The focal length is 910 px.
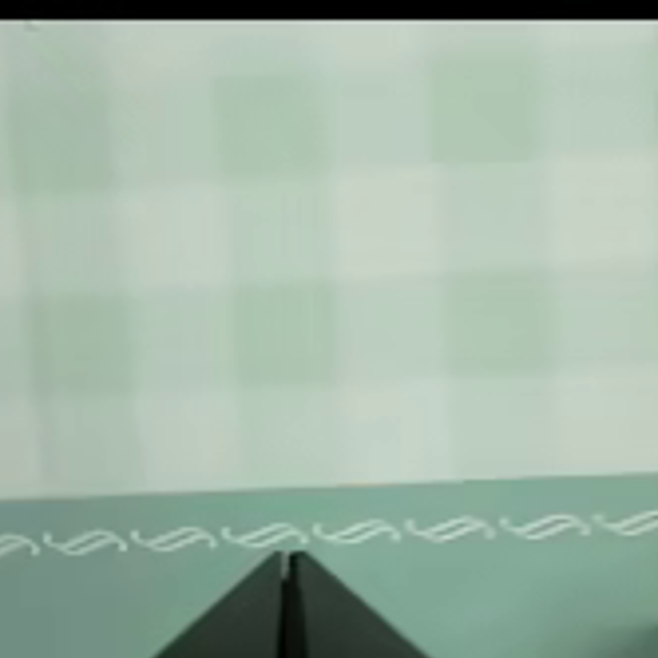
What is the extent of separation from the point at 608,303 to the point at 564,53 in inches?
3.70

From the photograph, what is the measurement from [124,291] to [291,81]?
103mm

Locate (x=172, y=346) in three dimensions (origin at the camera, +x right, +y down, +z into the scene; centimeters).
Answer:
(-6.2, 0.7, 35.6)

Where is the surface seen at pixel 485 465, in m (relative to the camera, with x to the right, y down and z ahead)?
(0.061, 0.053, 0.355)

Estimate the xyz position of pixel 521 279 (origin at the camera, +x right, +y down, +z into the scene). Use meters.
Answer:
(0.073, -0.019, 0.353)

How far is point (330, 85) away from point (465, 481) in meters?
0.161

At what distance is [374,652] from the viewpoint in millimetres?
139

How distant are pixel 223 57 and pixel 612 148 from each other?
15.0cm

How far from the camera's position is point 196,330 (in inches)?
14.00

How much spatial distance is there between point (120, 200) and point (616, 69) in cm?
19.2

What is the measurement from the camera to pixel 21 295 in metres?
0.357

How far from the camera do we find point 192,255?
1.166 ft

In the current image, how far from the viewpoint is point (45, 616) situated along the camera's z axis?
0.357 meters

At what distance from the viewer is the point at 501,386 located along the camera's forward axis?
354 mm

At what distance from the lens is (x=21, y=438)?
357mm

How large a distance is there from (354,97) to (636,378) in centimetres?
15.1

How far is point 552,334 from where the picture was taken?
0.353 metres

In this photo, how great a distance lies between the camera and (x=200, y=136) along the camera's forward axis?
35.5 cm
